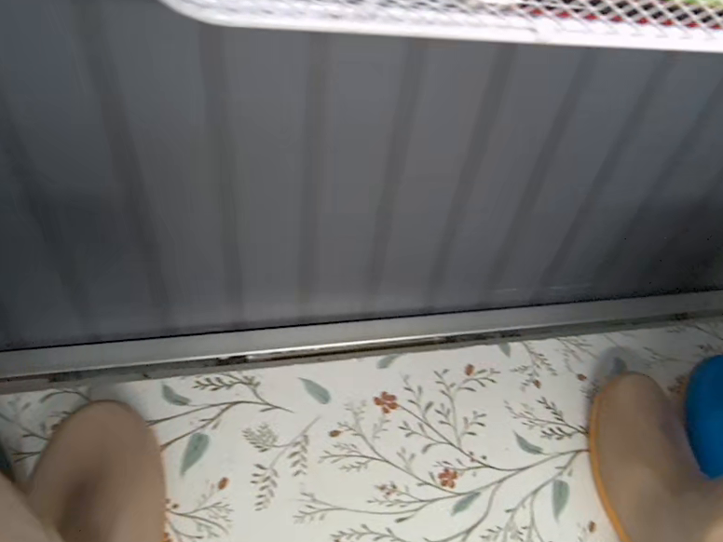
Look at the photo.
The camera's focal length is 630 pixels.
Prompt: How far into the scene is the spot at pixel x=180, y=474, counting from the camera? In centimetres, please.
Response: 46cm.

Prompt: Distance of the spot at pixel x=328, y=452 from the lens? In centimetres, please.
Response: 48cm.

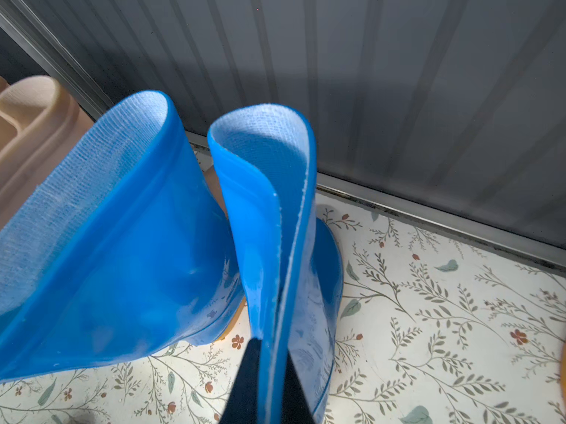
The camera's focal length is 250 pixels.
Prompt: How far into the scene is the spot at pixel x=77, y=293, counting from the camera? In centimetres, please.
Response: 12cm.

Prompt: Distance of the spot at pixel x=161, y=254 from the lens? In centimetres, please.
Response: 15cm.

